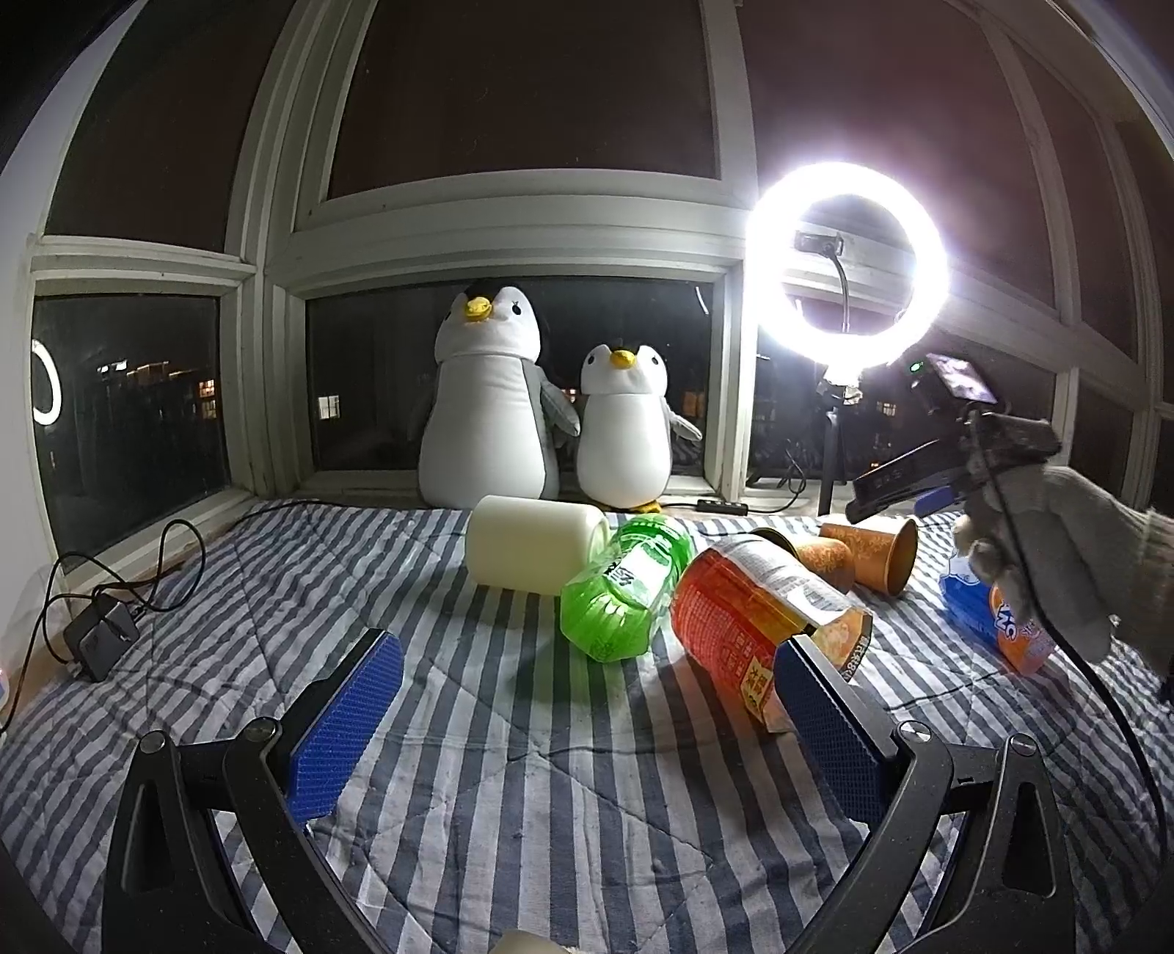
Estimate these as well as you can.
Looking at the green bottle located at 609,610, how wide is it?
54 mm
From where this photo was taken, how far away is the green bottle located at 609,610?
254 mm
